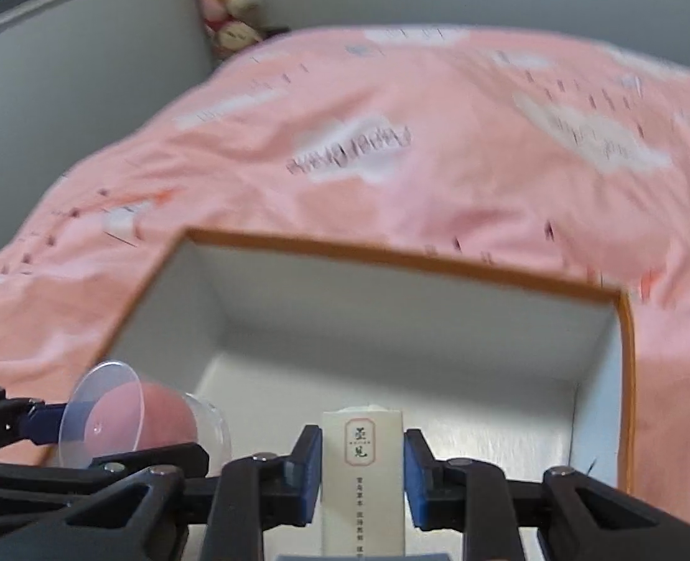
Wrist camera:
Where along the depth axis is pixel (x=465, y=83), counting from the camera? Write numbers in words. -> Fifty-seven centimetres
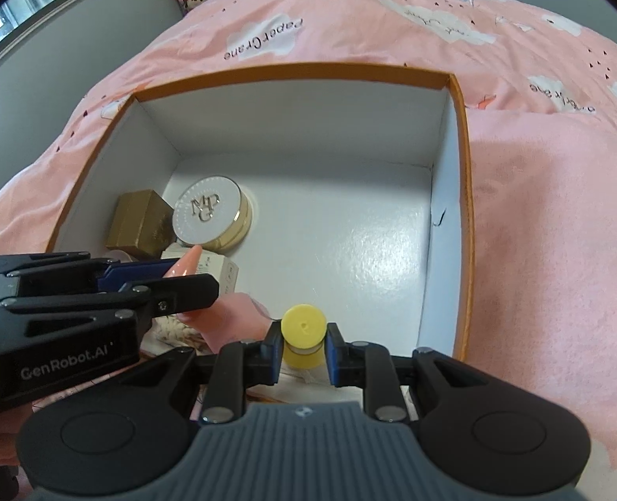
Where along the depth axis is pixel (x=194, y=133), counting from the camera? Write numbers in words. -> Twenty-nine centimetres
